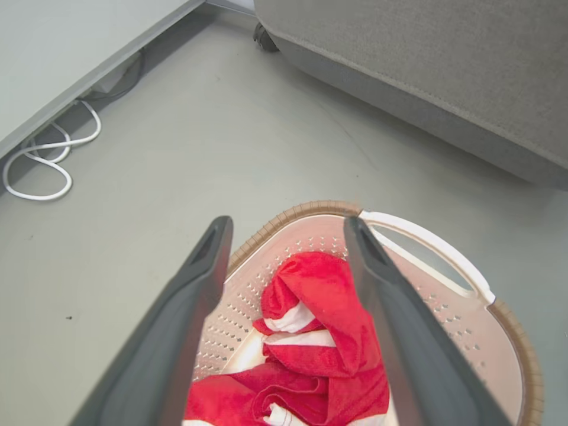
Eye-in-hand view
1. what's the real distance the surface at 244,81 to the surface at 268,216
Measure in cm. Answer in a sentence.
In the real scene, the surface at 244,81 and the surface at 268,216 are separated by 29 cm, point to point.
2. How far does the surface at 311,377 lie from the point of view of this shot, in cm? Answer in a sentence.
The range from the camera to the surface at 311,377 is 26 cm.
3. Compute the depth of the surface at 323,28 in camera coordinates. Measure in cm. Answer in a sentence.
From the viewpoint of this photo, the surface at 323,28 is 35 cm away.
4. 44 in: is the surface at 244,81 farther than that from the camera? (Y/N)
N
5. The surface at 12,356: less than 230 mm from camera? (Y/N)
N
